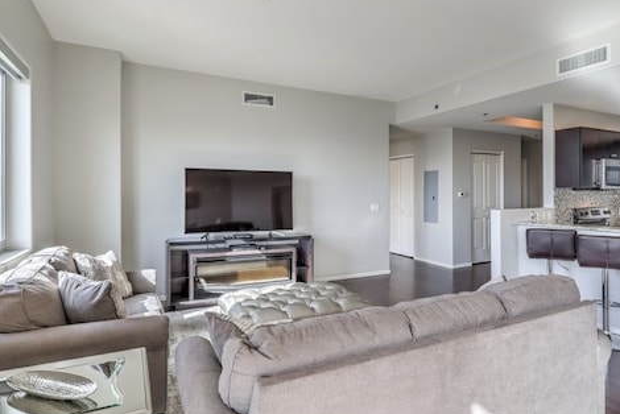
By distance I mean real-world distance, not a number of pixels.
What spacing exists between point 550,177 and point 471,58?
177 cm

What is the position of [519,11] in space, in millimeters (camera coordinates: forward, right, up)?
(2960, 1679, 1570)

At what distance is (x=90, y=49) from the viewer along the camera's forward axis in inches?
162

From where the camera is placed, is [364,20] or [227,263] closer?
[364,20]

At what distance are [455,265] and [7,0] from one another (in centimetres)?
634

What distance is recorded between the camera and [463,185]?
651cm

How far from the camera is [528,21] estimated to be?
10.3 feet

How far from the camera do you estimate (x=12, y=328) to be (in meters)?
1.91

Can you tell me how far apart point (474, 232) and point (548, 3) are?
4538mm

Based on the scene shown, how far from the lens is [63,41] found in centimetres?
400

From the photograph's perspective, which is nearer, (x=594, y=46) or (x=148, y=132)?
(x=594, y=46)

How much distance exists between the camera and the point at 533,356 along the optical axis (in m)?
1.51

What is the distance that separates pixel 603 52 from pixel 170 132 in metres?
4.52

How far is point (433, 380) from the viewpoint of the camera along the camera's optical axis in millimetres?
1253

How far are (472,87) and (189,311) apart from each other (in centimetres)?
424

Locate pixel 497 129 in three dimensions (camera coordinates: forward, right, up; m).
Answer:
(6.57, 3.33, 1.36)

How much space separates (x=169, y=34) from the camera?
372cm

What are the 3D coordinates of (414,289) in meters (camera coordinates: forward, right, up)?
(5.12, 1.43, -1.11)

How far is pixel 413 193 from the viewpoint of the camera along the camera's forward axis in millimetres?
7403

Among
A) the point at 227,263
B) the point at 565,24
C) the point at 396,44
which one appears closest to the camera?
the point at 565,24

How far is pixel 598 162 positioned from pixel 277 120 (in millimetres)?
4011

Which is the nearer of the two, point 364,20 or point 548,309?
point 548,309

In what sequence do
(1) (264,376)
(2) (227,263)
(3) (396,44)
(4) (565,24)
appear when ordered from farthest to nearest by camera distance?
(2) (227,263) > (3) (396,44) > (4) (565,24) > (1) (264,376)
